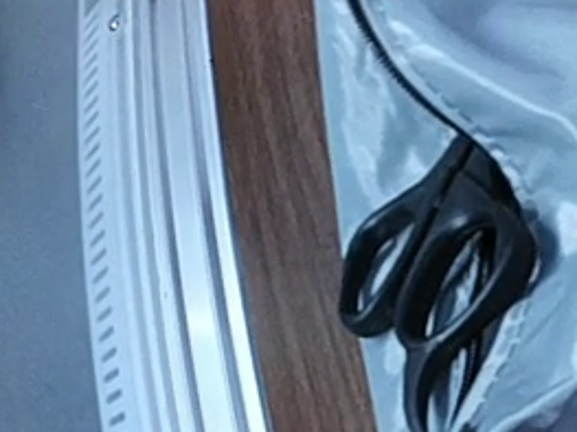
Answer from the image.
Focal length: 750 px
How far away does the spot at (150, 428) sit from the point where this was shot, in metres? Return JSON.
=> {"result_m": 0.334}
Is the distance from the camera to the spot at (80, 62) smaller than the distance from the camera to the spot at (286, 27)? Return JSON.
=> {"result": false}
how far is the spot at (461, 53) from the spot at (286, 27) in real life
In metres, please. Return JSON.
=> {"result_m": 0.203}
